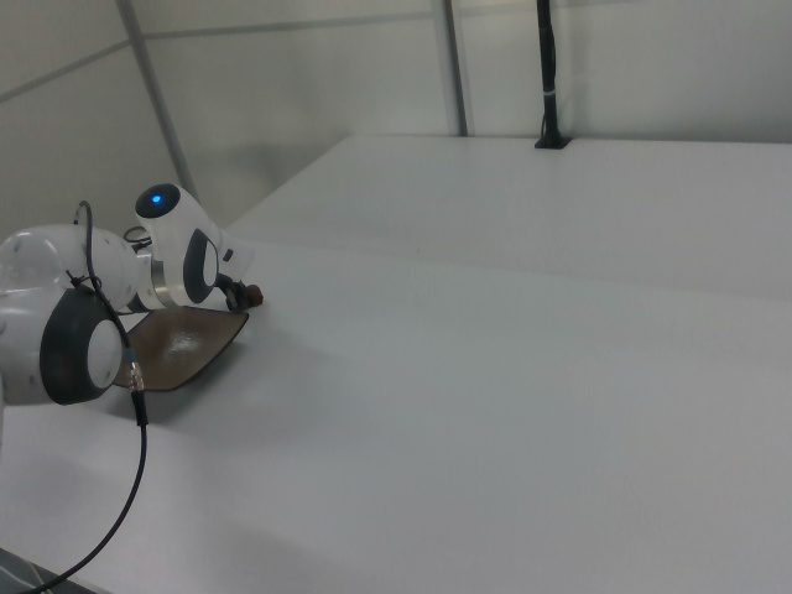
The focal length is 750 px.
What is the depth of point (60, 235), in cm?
80.2
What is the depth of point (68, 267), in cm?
79.1
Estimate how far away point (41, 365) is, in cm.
70.7
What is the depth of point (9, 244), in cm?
78.8
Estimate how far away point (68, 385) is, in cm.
71.8
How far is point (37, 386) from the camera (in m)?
0.72
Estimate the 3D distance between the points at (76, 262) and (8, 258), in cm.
6.6
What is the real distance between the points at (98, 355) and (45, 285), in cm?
11.1
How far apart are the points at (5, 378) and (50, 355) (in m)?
0.05
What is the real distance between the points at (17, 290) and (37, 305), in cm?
5.2
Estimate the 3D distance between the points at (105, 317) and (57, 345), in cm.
6.0
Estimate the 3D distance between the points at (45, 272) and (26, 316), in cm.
7.2
